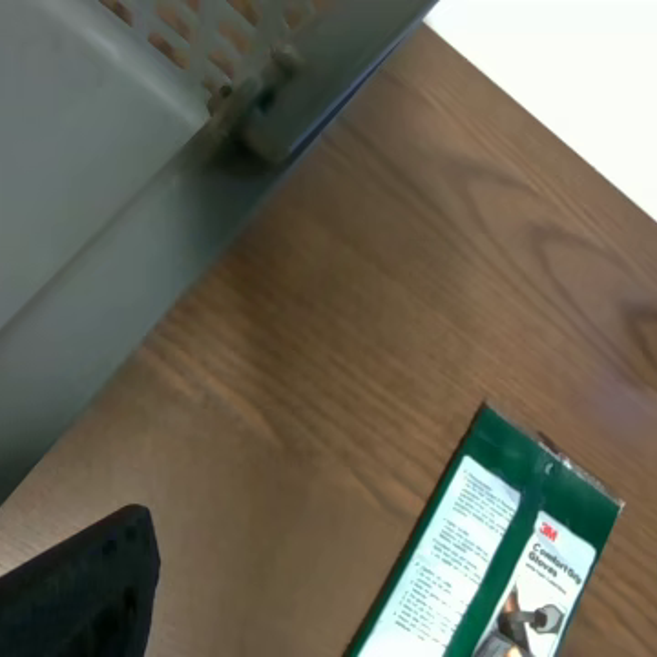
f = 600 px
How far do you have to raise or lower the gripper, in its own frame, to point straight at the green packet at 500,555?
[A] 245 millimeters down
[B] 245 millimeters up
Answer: [A]
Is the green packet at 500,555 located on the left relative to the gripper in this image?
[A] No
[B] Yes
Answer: [A]
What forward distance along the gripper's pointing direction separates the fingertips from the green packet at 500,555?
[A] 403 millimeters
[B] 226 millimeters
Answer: [B]
